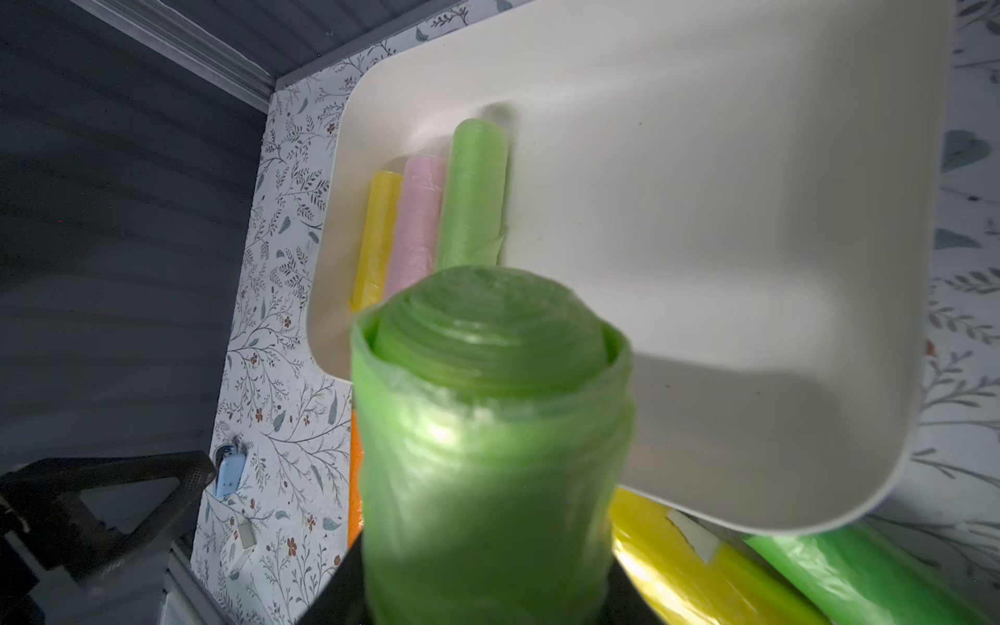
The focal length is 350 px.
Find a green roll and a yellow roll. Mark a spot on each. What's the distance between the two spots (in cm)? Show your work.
Green roll: at (470, 239), depth ≈ 26.2 cm
Yellow roll: at (383, 196), depth ≈ 32.4 cm
Difference across the image ≈ 9.5 cm
Depth difference = 32.4 - 26.2 = 6.2 cm
Total distance = √(difference across the image² + depth difference²) = √(9.5² + 6.2²) = 11.3 cm
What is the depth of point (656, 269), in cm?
23.2
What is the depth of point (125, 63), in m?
0.475
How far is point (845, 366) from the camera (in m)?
0.182
